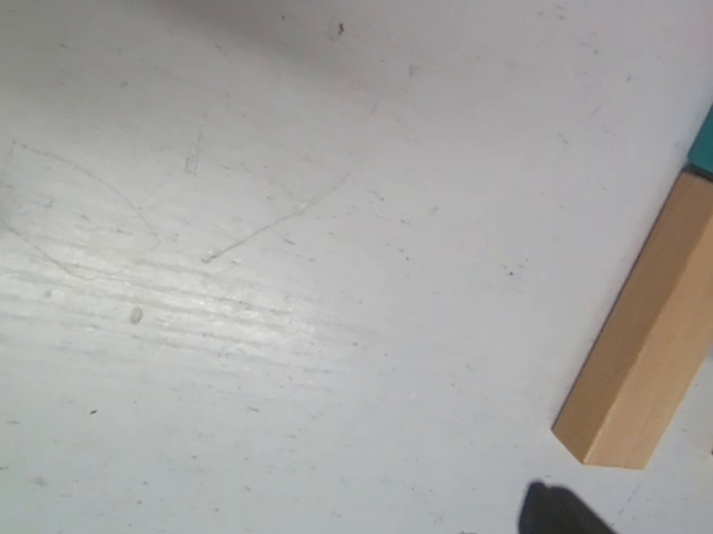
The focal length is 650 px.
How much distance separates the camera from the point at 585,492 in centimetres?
26.0

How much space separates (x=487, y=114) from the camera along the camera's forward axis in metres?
0.17

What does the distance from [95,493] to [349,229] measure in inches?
3.53

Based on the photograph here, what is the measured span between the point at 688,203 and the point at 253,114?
0.14 meters

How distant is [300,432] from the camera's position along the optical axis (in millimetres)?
187

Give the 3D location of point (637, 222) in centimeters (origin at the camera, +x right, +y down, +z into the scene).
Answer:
(8.2, -1.4, 20.7)

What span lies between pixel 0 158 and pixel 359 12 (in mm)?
81

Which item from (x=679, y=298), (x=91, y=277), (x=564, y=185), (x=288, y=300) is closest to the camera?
(x=91, y=277)

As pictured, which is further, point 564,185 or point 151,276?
point 564,185

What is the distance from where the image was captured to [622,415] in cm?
22.6

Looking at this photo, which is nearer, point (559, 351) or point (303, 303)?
point (303, 303)

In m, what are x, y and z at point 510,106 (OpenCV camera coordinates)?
(0.038, -0.039, 0.167)

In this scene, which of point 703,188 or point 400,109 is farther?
point 703,188

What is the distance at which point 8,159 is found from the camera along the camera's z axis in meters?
0.12

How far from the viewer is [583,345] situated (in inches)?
8.75

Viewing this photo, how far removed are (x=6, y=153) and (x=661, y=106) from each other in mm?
170

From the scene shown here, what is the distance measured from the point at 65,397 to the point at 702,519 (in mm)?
265

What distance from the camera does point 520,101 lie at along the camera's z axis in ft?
0.55

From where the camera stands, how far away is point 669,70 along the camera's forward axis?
0.606 feet

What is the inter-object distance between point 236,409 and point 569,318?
0.346ft

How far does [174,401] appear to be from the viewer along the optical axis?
16.4cm

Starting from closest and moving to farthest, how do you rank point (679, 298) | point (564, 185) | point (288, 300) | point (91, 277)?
point (91, 277), point (288, 300), point (564, 185), point (679, 298)

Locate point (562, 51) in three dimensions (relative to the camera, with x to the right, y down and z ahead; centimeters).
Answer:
(5.1, -5.2, 16.6)
